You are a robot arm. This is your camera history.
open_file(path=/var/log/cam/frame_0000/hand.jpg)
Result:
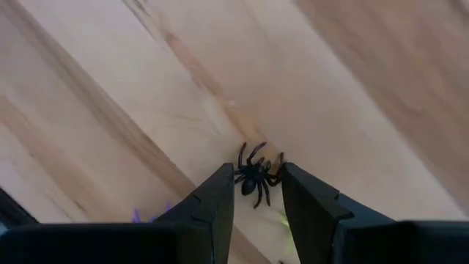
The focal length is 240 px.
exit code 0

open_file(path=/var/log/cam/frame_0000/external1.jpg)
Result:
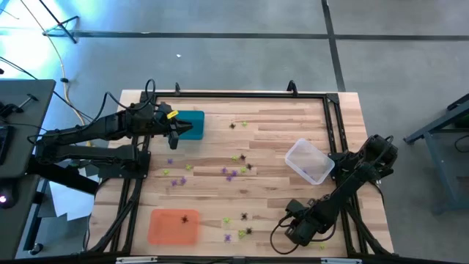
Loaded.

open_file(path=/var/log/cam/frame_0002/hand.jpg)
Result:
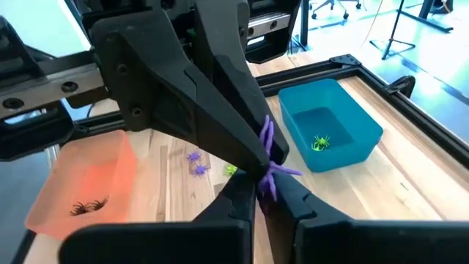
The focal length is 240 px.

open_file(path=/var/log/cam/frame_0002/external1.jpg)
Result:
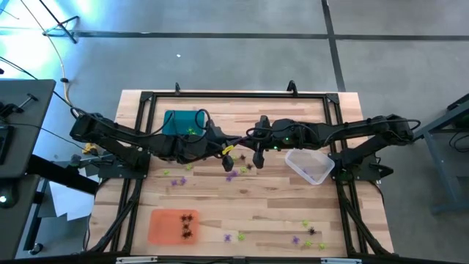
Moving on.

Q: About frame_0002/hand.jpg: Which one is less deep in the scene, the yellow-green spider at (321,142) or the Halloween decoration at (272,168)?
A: the Halloween decoration
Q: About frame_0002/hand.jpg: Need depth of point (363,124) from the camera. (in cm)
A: 42.0 cm
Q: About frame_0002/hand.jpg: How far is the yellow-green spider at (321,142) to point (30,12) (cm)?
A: 353.3 cm
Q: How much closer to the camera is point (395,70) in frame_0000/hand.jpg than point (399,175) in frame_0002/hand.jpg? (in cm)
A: 29.5 cm
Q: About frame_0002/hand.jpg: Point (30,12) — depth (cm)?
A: 260.0 cm
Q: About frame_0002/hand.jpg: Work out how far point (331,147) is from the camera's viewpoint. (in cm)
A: 45.3 cm
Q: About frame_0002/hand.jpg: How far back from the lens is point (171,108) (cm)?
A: 11.2 cm
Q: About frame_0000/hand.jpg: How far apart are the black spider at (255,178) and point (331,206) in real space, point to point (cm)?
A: 5.4 cm
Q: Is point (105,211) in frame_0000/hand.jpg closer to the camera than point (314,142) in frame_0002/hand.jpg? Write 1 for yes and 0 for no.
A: 1
